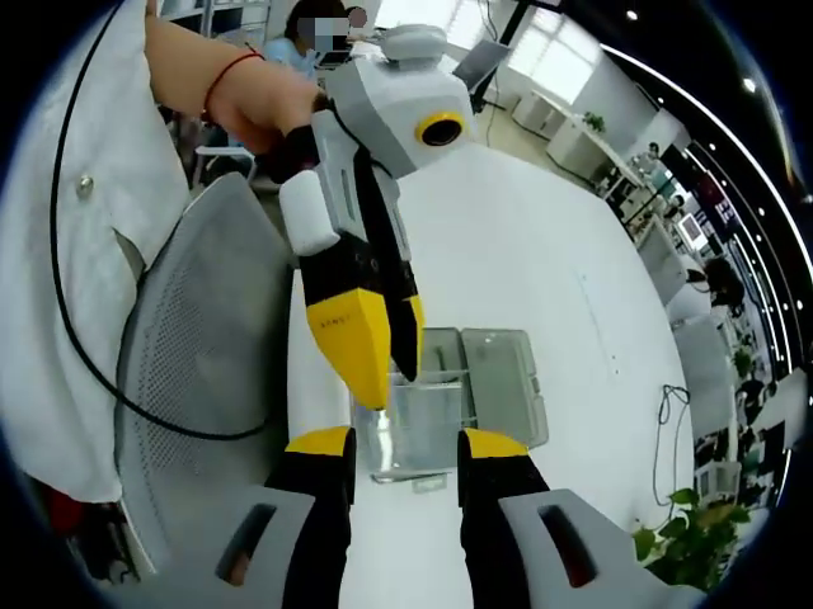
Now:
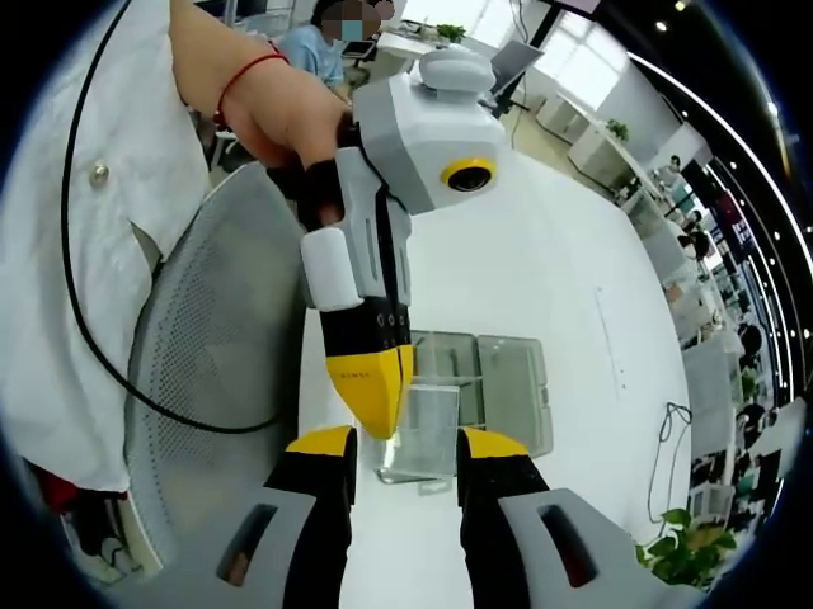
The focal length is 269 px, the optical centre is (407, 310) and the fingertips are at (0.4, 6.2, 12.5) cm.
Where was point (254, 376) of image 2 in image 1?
[242, 382]
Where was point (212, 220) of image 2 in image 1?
[194, 229]
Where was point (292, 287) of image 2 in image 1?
[277, 295]
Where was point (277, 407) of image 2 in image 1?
[267, 414]
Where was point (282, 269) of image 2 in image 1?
[265, 278]
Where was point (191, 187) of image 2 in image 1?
[171, 198]
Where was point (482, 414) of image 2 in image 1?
[471, 407]
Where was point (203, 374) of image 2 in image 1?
[191, 380]
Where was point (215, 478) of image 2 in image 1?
[207, 486]
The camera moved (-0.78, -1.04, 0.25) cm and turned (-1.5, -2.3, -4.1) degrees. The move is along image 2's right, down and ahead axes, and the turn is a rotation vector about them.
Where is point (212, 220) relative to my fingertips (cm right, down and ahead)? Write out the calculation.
Match in image 1: (194, 229)
Lens distortion: too large to triangulate
Estimated depth ≈ 17.5 cm
Right of the camera ≈ -16.5 cm
Down from the camera ≈ -7.7 cm
From the fingertips = (right, down, depth) - fingertips = (-16.5, -7.7, 17.5) - (0.4, 6.2, 12.5) = (-16.9, -13.9, 5.0) cm
Would the fingertips close on that exact spot? no
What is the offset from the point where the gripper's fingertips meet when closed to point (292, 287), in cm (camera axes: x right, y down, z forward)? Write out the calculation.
Match in image 1: (277, 295)
Lens distortion: small
With the camera's turn undone = (277, 295) rotated by (1.5, 2.3, 4.1) degrees = (291, 280)
Parallax in y = 280 - 287 = -7 px, too small to triangulate
Estimated depth ≈ 30.3 cm
Right of the camera ≈ -13.8 cm
Down from the camera ≈ -2.8 cm
From the fingertips = (right, down, depth) - fingertips = (-13.8, -2.8, 30.3) - (0.4, 6.2, 12.5) = (-14.2, -9.0, 17.8) cm
Would the fingertips close on that exact spot? no
